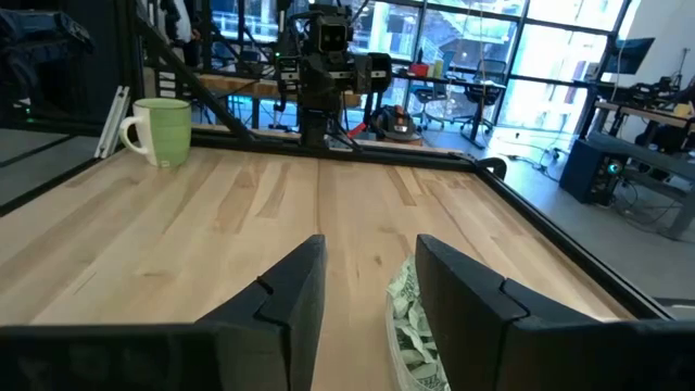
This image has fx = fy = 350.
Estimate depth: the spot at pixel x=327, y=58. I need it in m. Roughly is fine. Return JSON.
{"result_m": 0.6}
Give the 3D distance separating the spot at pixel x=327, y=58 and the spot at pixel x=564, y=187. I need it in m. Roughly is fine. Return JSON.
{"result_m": 3.5}
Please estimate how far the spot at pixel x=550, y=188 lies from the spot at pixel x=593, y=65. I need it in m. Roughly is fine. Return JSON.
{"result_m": 1.9}
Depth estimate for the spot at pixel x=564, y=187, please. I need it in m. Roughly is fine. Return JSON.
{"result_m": 3.4}
